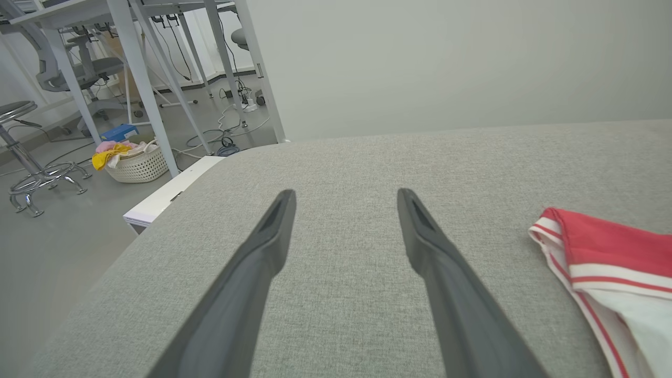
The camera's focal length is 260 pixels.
true distance pixel (461, 39) to pixel (596, 111) - 354 mm.
dist pixel (272, 183) to pixel (185, 124) - 1947 mm.
pixel (461, 39) depth estimate - 524 mm.
